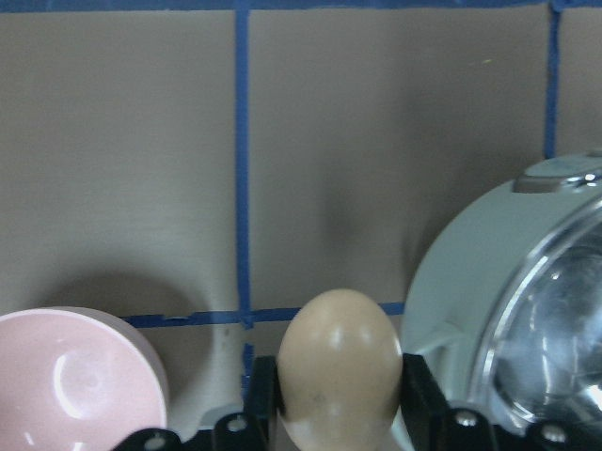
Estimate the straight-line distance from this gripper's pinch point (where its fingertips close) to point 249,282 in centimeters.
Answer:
18.5

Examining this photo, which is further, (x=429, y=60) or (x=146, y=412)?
(x=429, y=60)

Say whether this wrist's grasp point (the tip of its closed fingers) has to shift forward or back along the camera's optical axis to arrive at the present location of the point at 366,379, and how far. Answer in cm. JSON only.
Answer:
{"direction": "back", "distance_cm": 2.3}

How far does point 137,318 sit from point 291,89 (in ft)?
0.694

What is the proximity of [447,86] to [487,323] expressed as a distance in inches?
8.12

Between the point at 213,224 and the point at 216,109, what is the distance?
8.7 cm

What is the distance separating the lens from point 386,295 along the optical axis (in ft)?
1.128

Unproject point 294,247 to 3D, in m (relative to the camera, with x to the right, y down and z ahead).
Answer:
(-0.008, 0.018, 0.336)

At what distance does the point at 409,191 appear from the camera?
34.1cm

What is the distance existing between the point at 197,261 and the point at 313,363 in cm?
21.4

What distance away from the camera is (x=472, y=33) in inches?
13.41

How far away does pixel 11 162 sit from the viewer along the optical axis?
32.1 cm

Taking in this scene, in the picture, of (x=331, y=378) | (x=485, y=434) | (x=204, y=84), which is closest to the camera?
(x=485, y=434)

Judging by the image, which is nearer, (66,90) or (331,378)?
(331,378)

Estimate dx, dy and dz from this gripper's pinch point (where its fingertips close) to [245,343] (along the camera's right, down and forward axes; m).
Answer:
(-0.058, 0.034, 0.179)

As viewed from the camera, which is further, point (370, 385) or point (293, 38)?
point (293, 38)

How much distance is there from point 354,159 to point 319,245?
0.237 ft

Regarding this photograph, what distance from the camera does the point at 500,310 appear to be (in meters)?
0.205

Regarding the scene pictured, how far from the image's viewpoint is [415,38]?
0.337 meters

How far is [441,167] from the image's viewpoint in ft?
1.122

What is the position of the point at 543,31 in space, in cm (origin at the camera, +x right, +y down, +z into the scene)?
(19.0, -15.5, 34.6)

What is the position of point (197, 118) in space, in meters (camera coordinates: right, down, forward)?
(-0.082, -0.080, 0.329)

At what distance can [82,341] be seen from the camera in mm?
310

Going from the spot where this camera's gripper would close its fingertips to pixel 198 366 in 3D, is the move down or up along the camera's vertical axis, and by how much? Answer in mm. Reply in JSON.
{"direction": "down", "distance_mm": 52}

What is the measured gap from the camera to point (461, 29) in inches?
13.37

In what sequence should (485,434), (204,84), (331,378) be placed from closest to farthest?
(485,434), (331,378), (204,84)
